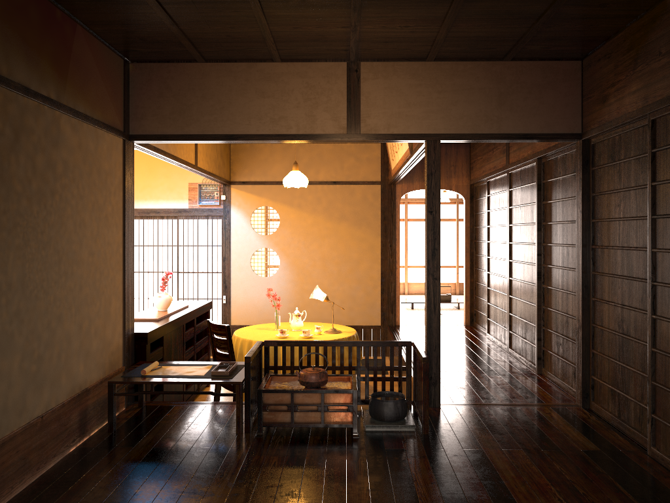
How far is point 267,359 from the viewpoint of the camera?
4330 mm

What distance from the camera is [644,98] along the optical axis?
3440mm

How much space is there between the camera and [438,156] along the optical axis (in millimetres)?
4353

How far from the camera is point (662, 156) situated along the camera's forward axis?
3.29 metres

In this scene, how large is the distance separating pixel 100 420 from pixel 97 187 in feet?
5.11

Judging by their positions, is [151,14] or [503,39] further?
[503,39]

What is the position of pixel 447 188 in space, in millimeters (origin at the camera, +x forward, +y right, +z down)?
(8236, 1593, -658)

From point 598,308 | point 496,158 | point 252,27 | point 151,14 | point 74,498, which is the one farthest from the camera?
point 496,158

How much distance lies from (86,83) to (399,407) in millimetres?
2927

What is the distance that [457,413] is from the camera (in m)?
4.19

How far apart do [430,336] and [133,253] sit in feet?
7.76

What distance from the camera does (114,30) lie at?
373 cm

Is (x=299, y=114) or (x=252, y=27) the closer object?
(x=252, y=27)

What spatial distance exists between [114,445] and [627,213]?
11.7ft

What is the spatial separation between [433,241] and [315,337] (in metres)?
2.02

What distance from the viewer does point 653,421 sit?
337 cm

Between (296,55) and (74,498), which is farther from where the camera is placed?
(296,55)

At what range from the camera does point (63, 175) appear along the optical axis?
3395 mm

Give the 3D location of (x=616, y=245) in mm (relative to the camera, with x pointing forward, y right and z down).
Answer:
(3944, 1911, 76)

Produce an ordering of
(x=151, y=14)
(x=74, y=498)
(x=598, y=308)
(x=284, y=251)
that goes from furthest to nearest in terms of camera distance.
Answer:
(x=284, y=251) > (x=598, y=308) > (x=151, y=14) > (x=74, y=498)

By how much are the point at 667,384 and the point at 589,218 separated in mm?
1456

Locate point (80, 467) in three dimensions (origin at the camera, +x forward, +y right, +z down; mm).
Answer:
(3223, -1416, 1291)

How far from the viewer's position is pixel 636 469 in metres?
3.20
